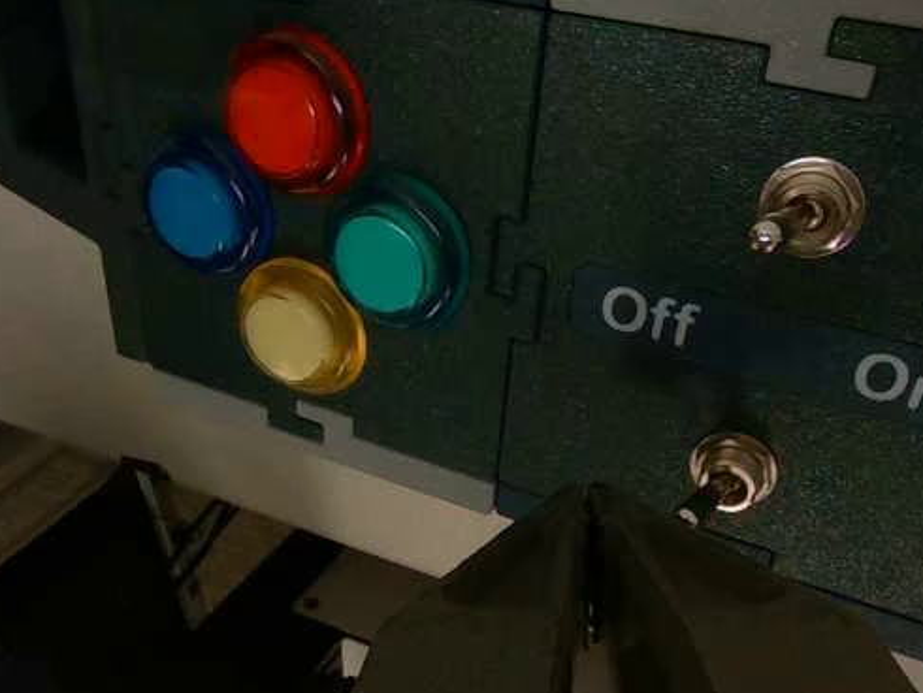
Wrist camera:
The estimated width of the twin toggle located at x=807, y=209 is 18 mm.
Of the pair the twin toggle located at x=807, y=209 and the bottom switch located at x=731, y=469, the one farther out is the bottom switch.
